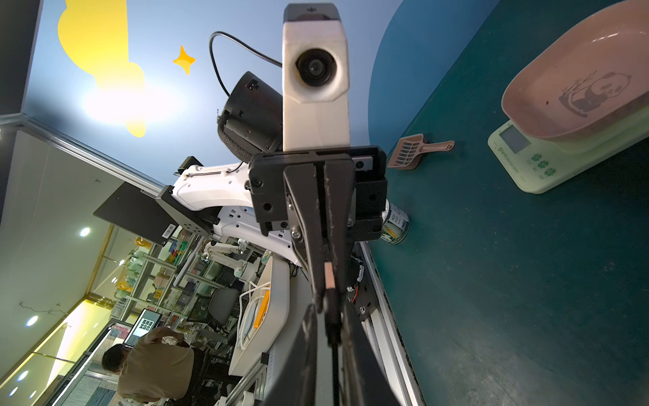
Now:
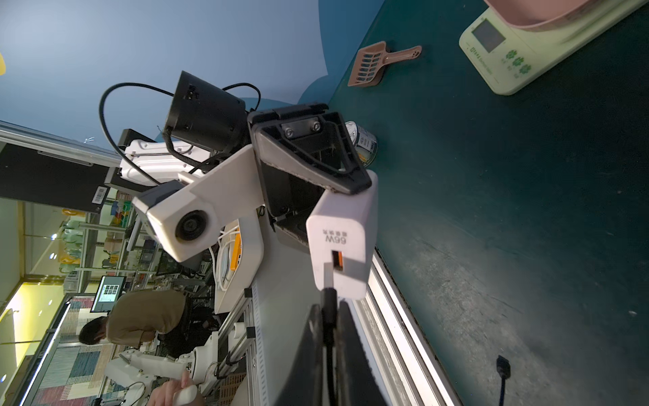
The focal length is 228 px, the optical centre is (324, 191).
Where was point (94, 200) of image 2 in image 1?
[164, 234]
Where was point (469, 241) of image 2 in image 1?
[498, 344]
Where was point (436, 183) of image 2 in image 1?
[463, 272]
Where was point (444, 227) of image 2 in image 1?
[471, 322]
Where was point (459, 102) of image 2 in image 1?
[488, 194]
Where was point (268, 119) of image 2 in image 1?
moved
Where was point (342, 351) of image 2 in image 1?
on the gripper
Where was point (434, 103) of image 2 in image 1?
[464, 192]
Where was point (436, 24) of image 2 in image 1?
[468, 125]
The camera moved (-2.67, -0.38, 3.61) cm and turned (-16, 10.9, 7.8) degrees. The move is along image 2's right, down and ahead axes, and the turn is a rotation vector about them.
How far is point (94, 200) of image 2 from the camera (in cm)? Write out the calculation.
Same point in image 1: (164, 234)
Lens distortion: small
Corrected for the turn = (164, 234) rotated by (16, -10.9, -7.8) degrees = (99, 199)
Parallax in x = 99 − 94 = 5 px, too small to triangulate
Depth by eye ≈ 68.4 cm
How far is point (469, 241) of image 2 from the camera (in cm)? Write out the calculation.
Same point in image 1: (498, 344)
Lens distortion: small, but non-square pixels can throw off triangulation
Depth by eye ≈ 29.2 cm
